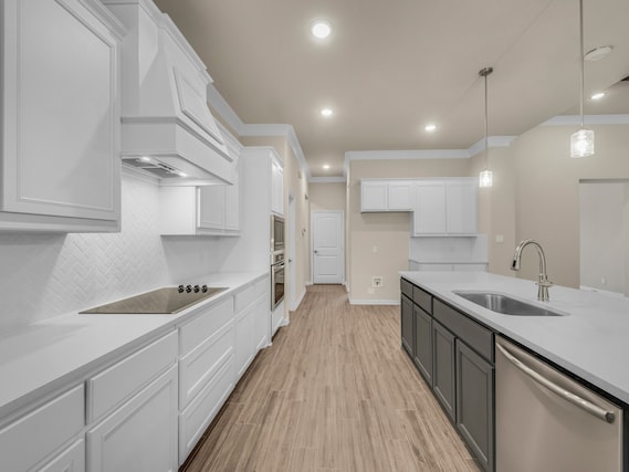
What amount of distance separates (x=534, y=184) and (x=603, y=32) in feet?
9.42

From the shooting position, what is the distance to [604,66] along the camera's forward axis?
8.30ft

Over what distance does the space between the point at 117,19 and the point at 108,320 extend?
58.1 inches

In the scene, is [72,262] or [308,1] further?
[308,1]

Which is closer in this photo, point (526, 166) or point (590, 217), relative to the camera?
point (526, 166)

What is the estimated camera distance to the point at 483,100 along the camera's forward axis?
10.6 feet

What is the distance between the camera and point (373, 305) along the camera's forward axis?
5.28m

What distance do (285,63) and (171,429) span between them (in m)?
2.89

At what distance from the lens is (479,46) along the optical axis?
90.2 inches

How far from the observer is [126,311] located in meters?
1.58

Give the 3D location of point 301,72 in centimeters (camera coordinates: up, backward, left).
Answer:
(162, -271, 12)

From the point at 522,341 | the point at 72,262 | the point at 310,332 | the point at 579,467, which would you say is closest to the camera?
the point at 579,467

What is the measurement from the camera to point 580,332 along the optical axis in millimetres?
1086

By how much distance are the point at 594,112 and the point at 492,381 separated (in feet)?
17.2

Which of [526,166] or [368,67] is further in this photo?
[526,166]

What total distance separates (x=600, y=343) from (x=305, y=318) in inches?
150

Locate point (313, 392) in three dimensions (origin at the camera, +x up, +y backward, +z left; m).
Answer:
(-1.33, -2.30, 0.00)

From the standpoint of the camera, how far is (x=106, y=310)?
1599 mm

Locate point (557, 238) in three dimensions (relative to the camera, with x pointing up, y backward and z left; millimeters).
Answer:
(-38, -4408, -4116)

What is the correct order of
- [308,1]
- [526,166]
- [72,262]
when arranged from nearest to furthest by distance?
1. [72,262]
2. [308,1]
3. [526,166]

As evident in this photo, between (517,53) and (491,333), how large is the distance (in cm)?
259

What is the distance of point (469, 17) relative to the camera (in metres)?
1.97

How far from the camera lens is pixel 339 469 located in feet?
5.04
